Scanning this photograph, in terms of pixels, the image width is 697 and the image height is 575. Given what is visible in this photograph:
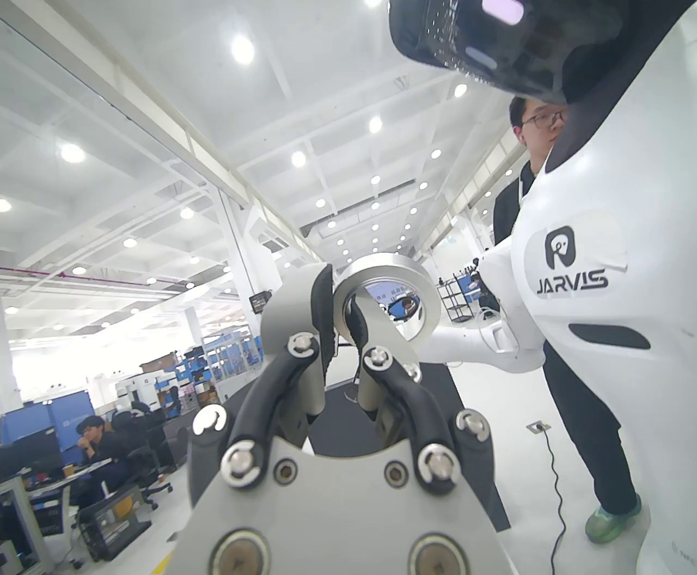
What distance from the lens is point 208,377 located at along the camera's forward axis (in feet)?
19.04

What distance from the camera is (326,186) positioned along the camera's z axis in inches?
251.90

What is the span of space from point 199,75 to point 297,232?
455.8cm

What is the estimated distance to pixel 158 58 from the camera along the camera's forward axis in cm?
301.7

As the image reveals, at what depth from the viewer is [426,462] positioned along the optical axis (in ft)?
0.20

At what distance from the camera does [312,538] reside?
0.164ft

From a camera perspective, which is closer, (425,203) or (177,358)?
(177,358)

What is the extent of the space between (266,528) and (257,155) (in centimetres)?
587.3

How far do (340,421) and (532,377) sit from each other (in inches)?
90.81

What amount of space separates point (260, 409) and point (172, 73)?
482.5cm

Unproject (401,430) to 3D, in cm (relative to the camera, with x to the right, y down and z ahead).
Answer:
(1.8, 4.0, 7.4)

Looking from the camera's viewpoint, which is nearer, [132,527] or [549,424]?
[549,424]

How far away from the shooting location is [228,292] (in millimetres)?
7080

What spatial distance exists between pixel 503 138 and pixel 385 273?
831.4 cm

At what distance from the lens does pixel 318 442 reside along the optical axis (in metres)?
1.25

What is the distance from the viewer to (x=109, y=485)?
2.26 m

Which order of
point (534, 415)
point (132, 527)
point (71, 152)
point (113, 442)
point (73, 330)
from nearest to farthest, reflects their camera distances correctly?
point (534, 415)
point (132, 527)
point (113, 442)
point (71, 152)
point (73, 330)

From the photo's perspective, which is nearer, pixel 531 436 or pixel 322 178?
pixel 531 436

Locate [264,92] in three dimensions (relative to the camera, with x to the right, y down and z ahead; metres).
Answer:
(-1.144, -3.048, 3.864)

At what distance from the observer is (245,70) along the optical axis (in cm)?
349.3

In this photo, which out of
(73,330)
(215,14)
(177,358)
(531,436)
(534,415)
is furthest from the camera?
(73,330)

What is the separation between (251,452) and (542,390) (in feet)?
9.64

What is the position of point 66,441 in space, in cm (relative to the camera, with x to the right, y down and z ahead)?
(-461.3, 254.0, 398.0)
